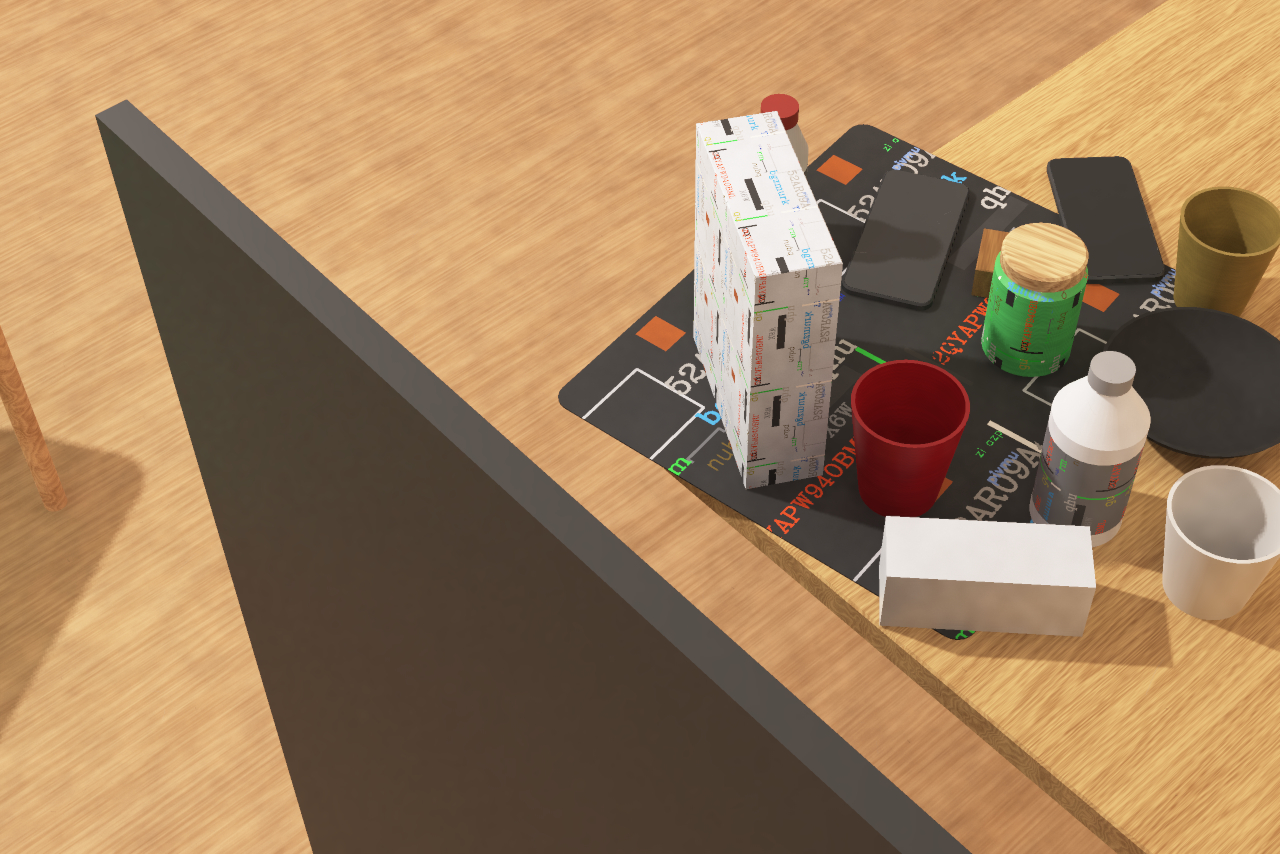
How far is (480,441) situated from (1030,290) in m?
0.660

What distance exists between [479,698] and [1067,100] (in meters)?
0.928

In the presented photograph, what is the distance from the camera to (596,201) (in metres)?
2.635

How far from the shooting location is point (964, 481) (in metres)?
1.395

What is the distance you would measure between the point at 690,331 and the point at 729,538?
0.767 m

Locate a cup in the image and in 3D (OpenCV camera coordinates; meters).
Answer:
(906, 418), at (0.197, -0.006, 1.379)

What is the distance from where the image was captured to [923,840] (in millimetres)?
719

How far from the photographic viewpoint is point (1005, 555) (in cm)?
127.7

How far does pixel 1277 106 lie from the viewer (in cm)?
168.0

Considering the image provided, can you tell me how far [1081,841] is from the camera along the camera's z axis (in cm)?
196.4

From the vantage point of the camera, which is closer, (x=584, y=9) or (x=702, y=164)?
(x=702, y=164)

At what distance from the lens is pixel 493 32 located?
2896mm

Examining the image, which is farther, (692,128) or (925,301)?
(692,128)

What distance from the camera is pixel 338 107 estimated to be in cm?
278.0

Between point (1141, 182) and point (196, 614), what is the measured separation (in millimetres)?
1181

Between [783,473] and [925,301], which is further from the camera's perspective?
[925,301]

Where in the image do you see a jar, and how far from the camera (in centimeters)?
(1035,299), 139.5 centimeters

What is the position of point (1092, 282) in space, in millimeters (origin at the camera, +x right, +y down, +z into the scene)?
(370, -118, 1528)

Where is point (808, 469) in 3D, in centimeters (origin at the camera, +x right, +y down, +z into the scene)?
(12.5, 3.2, 139.1)
